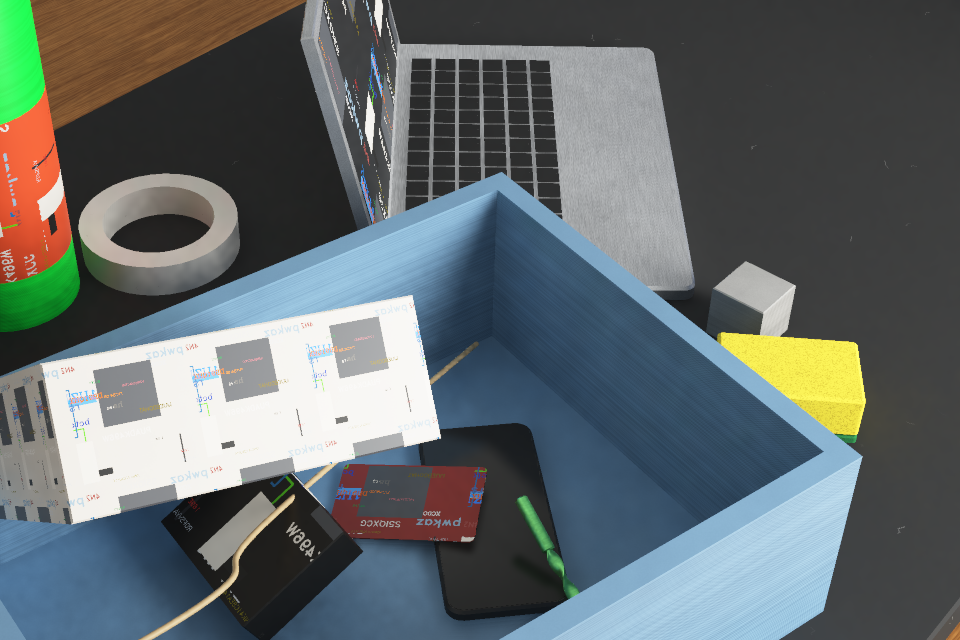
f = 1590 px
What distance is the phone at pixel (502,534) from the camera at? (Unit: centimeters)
89.5
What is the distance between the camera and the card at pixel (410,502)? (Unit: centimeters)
91.0
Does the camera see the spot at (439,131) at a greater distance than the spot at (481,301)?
yes
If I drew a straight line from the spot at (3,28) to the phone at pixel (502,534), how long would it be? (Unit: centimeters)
40.5
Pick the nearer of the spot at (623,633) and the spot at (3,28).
spot at (623,633)
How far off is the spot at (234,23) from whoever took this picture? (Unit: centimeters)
276.2
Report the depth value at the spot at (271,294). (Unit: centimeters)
89.4
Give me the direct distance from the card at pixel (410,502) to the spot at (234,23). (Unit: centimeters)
199.0
